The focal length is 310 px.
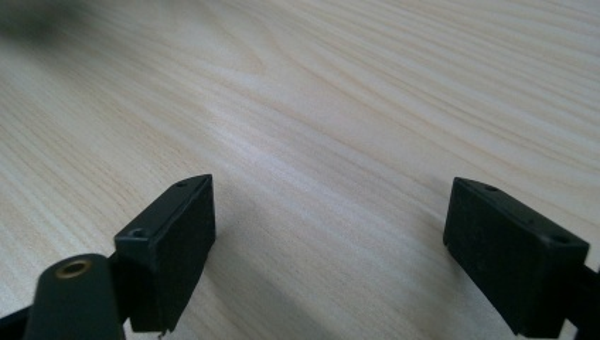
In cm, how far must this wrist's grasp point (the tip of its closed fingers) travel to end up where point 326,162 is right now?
1.2

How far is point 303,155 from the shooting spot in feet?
0.399

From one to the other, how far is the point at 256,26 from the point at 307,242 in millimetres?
115

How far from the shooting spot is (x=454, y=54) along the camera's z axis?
0.149 metres

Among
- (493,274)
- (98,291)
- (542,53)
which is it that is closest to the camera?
(98,291)

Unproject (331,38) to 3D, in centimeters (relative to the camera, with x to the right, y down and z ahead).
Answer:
(1.6, -6.6, 15.4)

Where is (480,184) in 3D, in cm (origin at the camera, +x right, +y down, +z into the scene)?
(4.9, 0.4, 8.3)

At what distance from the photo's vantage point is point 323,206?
0.366 ft

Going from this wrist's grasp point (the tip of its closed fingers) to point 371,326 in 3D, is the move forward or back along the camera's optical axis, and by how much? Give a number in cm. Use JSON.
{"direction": "back", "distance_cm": 2.0}

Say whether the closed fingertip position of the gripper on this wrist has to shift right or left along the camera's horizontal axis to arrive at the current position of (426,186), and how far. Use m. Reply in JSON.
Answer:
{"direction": "right", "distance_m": 0.039}

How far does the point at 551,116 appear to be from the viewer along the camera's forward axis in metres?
0.130

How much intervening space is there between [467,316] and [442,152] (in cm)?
6.0

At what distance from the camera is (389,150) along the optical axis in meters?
0.123

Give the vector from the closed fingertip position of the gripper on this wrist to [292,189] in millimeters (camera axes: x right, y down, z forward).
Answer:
(-12, 1, 2)

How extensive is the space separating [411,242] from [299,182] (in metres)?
0.045

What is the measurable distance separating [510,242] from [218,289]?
82 millimetres

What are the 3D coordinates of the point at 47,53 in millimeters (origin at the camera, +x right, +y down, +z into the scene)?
(-123, -57, 149)

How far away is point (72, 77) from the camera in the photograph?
0.465 feet

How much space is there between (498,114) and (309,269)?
0.105 meters

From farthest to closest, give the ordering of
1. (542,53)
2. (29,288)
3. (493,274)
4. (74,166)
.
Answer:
(542,53)
(74,166)
(29,288)
(493,274)

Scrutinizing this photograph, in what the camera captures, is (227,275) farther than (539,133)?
No

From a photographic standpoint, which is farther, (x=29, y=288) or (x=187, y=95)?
(x=187, y=95)

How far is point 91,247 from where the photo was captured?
10.4 centimetres

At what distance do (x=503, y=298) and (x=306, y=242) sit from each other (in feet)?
0.186

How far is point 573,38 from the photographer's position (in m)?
0.153

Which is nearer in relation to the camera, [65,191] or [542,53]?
[65,191]

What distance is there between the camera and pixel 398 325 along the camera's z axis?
0.093 m
